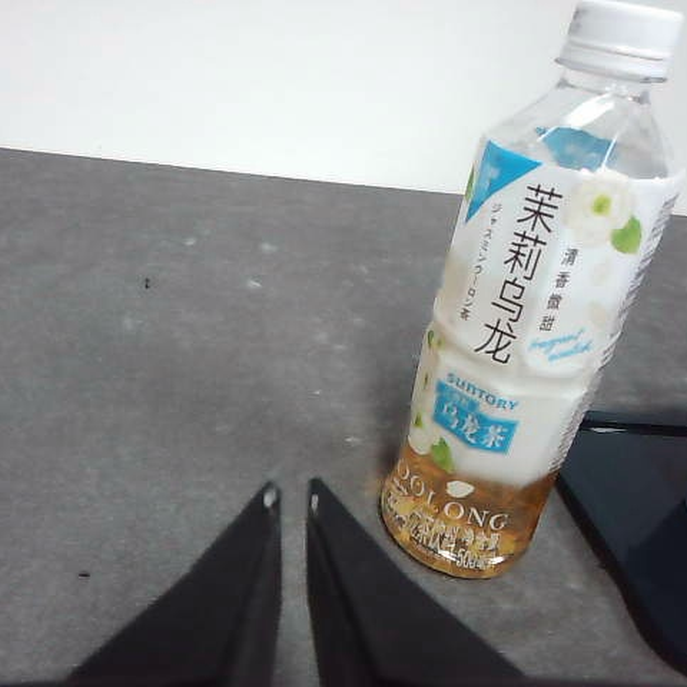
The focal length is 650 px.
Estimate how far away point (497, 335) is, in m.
0.207
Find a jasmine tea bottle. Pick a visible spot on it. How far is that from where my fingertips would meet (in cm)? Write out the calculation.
Where the fingertips would meet: pixel (301, 500), depth ≈ 12.3 cm
Jasmine tea bottle: pixel (520, 308), depth ≈ 20.0 cm
Ahead = object depth − fingertip depth = 20.0 − 12.3 = 7.7 cm
Right of the fingertips ≈ 6.8 cm
Down from the fingertips ≈ -4.1 cm
Distance = √(ahead² + right² + down²) = √(7.7² + 6.8² + (-4.1)²) = 11.1 cm
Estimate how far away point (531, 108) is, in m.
0.200
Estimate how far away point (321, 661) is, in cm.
12.0
